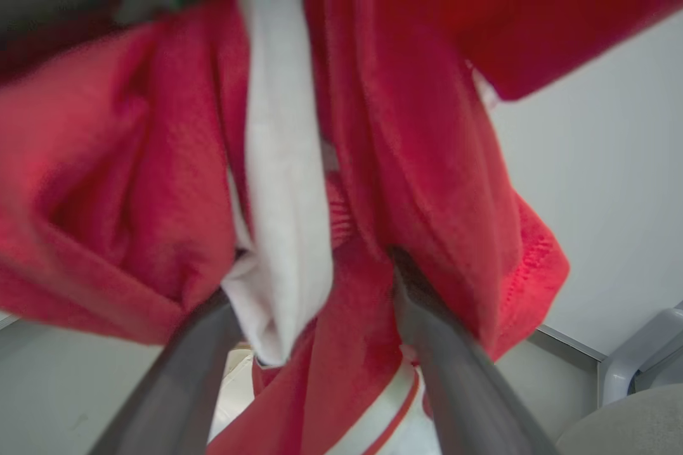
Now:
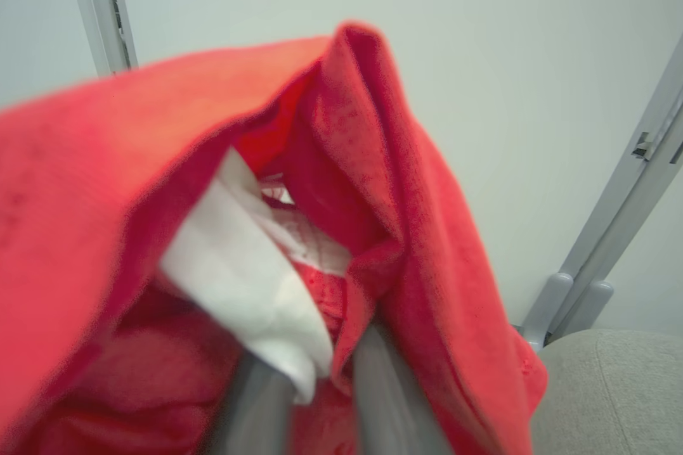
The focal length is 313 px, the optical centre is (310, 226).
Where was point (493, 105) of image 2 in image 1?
[652, 99]
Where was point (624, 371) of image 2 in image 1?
out of view
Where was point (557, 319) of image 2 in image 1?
[656, 357]
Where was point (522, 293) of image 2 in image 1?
[622, 321]
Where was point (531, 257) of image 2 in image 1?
[647, 285]
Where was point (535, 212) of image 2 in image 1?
[668, 235]
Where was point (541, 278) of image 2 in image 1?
[650, 312]
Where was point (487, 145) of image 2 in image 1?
[632, 146]
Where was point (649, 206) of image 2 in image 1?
out of view
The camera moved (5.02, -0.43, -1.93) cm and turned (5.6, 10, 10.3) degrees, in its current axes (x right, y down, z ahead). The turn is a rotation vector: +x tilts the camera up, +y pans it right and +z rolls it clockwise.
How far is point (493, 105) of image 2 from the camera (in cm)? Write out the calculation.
Same point in image 1: (652, 99)
Lens distortion: too large to triangulate
Depth ~ 49.1 cm
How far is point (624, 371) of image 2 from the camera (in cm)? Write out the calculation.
Same point in image 1: out of view, so can't triangulate
Depth ~ 29.2 cm
